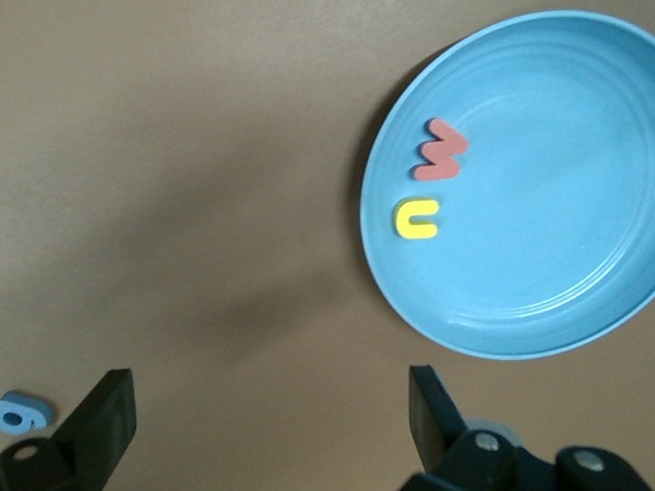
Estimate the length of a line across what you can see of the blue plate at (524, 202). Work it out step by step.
Real size ~ 19.7 cm
Edge pixels: (523, 16), (523, 358)
Size in pixels = 358 - 16 = 342 px
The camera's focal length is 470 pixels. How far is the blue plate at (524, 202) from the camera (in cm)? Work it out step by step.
Distance from the camera = focal length * real size / size in pixels = 470 * 19.7 / 342 = 27.1 cm
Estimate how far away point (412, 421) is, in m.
0.14
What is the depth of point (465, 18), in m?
0.25
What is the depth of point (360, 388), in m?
0.31
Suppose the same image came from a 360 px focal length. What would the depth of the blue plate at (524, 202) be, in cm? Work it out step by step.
Distance from the camera = focal length * real size / size in pixels = 360 * 19.7 / 342 = 20.7 cm
